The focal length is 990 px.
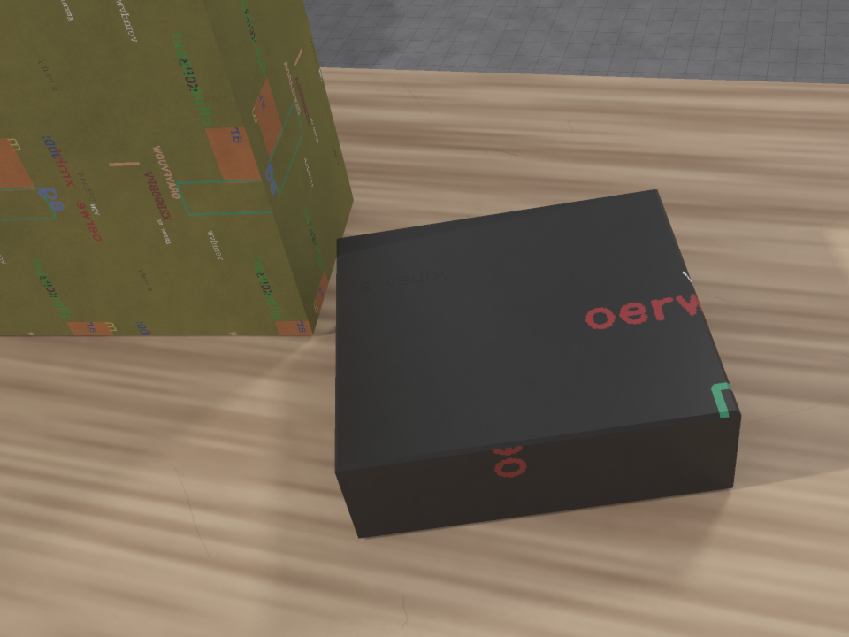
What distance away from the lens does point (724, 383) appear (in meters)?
0.199

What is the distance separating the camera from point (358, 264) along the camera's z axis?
0.241m

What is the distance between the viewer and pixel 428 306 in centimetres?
22.7

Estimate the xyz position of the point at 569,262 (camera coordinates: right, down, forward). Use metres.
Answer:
(0.034, -0.013, 0.231)

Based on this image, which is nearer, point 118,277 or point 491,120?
point 118,277

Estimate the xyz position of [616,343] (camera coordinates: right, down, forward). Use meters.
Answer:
(0.041, 0.005, 0.210)

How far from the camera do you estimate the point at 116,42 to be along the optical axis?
0.206m

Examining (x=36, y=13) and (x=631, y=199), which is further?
(x=631, y=199)

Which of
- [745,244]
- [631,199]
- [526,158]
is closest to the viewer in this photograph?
[631,199]

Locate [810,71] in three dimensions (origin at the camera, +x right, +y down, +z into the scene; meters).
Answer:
(0.742, -0.475, 1.904)

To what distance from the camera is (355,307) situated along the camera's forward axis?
0.231 meters

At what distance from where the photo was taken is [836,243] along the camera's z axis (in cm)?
25.9

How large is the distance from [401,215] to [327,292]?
36mm

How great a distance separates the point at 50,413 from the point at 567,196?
0.507ft

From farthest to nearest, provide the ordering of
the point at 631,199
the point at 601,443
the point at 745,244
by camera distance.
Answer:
1. the point at 745,244
2. the point at 631,199
3. the point at 601,443

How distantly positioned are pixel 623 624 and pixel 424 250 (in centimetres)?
9.8

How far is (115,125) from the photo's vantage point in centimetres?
22.1

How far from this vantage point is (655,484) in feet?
0.682

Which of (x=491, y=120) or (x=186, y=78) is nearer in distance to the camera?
(x=186, y=78)

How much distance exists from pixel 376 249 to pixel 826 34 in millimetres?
2001

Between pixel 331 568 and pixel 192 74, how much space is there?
0.109 m

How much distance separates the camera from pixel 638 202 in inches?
9.53

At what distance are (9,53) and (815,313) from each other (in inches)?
7.68
